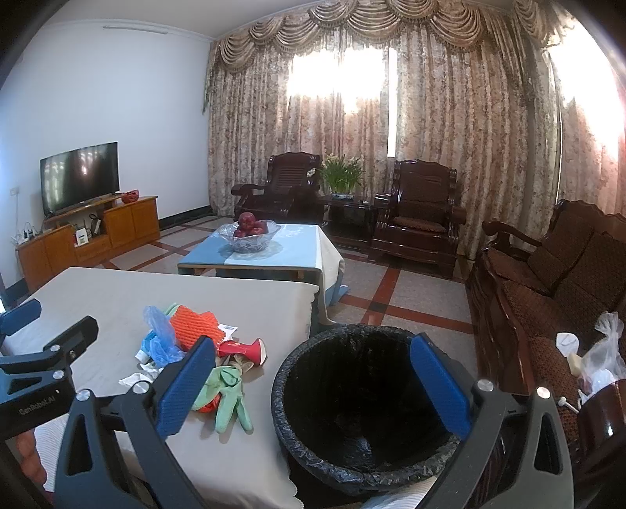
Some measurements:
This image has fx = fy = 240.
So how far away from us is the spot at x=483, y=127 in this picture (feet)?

approx. 6.0 ft

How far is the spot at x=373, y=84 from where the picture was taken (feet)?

approx. 7.2 ft

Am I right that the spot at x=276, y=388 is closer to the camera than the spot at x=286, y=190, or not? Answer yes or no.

yes

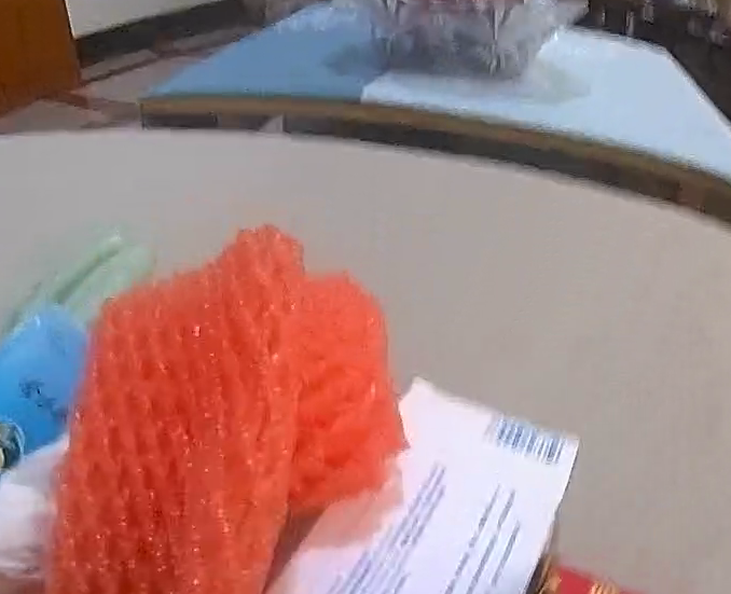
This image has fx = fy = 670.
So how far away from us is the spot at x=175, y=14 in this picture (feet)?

approx. 11.3 ft

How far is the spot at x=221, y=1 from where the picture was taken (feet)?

approx. 12.0 ft

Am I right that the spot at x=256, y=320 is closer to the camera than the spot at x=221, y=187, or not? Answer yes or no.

yes

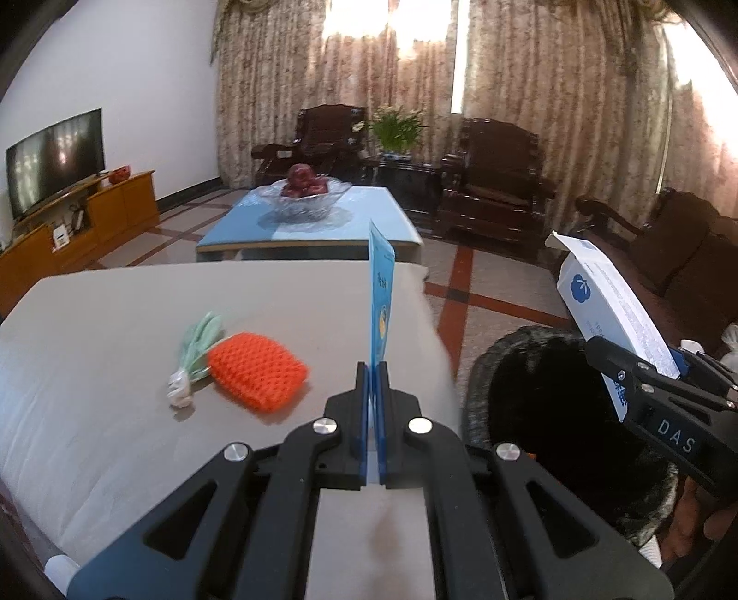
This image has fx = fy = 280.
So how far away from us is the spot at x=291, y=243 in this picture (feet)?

approx. 2.1 ft

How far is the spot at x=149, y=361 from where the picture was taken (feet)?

approx. 1.0 ft

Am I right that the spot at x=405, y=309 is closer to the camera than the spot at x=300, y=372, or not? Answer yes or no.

no

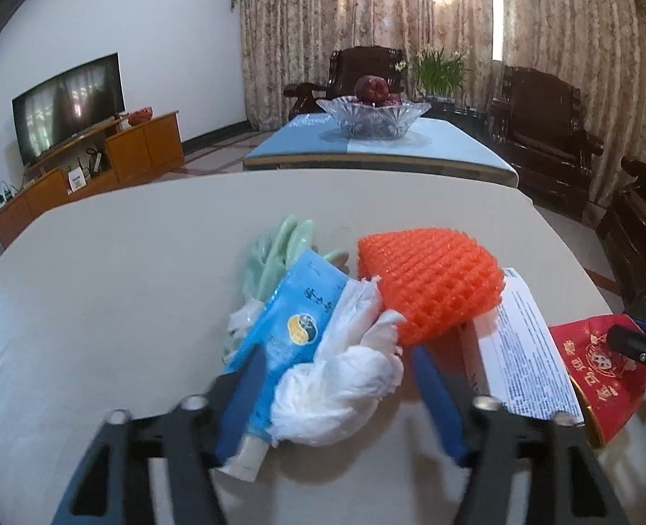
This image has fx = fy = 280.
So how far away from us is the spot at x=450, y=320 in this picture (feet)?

approx. 0.4 ft

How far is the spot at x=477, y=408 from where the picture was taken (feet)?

approx. 0.2 ft

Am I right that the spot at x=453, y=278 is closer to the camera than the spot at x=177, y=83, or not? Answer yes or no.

yes

